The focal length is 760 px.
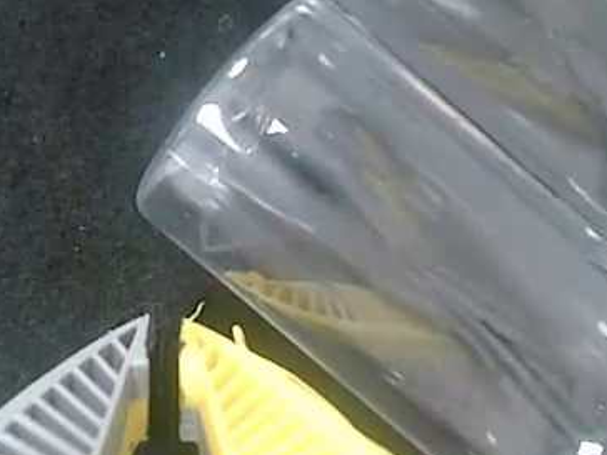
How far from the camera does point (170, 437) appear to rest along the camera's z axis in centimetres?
13.4

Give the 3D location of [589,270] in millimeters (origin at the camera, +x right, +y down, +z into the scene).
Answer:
(47, 7, 129)

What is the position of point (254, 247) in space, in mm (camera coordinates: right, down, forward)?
(-9, 3, 131)

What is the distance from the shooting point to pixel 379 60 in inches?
5.21

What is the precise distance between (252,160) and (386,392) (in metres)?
0.046

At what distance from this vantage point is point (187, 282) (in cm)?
13.8

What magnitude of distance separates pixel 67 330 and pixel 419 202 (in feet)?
0.218

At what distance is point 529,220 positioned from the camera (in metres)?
0.129

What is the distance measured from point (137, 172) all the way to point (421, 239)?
53 millimetres

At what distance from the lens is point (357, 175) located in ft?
0.421

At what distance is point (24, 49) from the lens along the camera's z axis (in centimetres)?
13.8

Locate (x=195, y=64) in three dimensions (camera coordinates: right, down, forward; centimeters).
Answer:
(-2.0, -3.1, 14.1)

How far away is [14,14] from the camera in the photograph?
13.8 cm

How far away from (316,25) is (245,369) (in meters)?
0.060

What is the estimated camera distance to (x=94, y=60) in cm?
13.9

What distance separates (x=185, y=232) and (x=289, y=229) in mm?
19

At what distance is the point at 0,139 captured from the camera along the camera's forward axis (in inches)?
5.36
